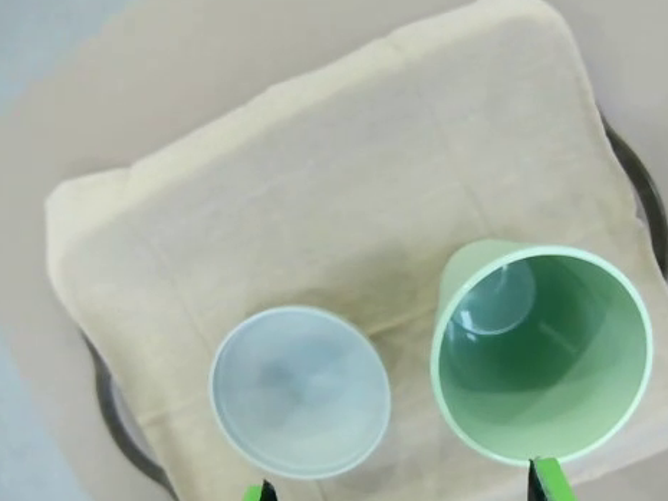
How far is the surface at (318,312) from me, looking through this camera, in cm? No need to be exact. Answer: 32 cm
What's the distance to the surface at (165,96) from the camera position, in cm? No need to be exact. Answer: 33 cm
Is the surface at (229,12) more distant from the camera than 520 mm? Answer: no
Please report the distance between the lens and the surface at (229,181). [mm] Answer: 326 mm
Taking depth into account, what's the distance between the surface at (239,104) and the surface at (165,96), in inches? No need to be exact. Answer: 2 in
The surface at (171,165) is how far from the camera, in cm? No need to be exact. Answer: 33 cm
